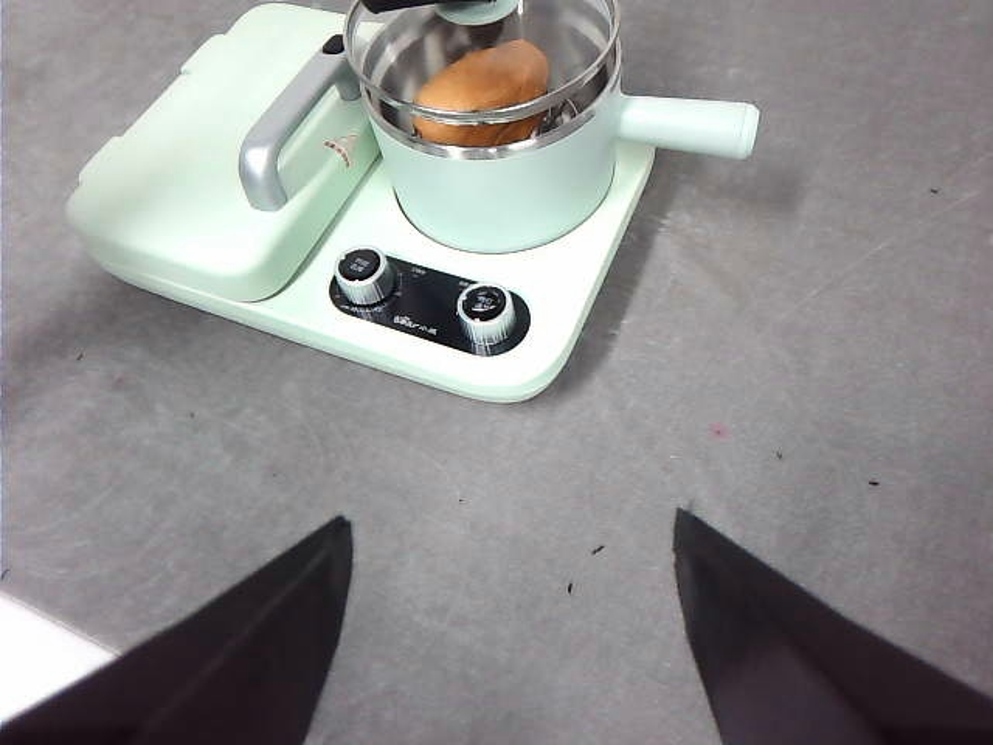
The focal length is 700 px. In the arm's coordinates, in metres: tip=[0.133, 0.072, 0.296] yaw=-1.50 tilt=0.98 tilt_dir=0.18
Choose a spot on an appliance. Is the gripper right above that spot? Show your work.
Appliance: pixel (467, 349)
Going straight down, the gripper lands at: (595, 744)
Gap right in the image: about -0.059 m
Gap up in the image: about 0.200 m
Image right, in the arm's axes = (cos(yaw), sin(yaw)) = (cos(-1.50), sin(-1.50)) = (0.071, -0.997)
Image up, in the arm's axes = (-sin(yaw), cos(yaw)) = (0.997, 0.071)
Move = gap right * image right + gap up * image up = -0.059 * (0.071, -0.997) + 0.200 * (0.997, 0.071) = (0.195, 0.073) m
Target = tip + move = (0.133, 0.072) + (0.195, 0.073) = (0.328, 0.145) m
Distance to move = sqrt(0.195^2 + 0.073^2) = 0.208 m
Lined up (within 0.02 m)? 0.208 >= 0.02, so no
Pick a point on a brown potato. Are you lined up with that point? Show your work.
Brown potato: pixel (484, 81)
Going straight down, the gripper lands at: (595, 744)
Gap right in the image: about -0.036 m
Gap up in the image: about 0.330 m
Image right, in the arm's axes = (cos(yaw), sin(yaw)) = (cos(-1.50), sin(-1.50)) = (0.071, -0.997)
Image up, in the arm's axes = (-sin(yaw), cos(yaw)) = (0.997, 0.071)
Move = gap right * image right + gap up * image up = -0.036 * (0.071, -0.997) + 0.330 * (0.997, 0.071) = (0.326, 0.059) m
Target = tip + move = (0.133, 0.072) + (0.326, 0.059) = (0.459, 0.131) m
Distance to move = sqrt(0.326^2 + 0.059^2) = 0.331 m
Lined up (within 0.02 m)? 0.331 >= 0.02, so no
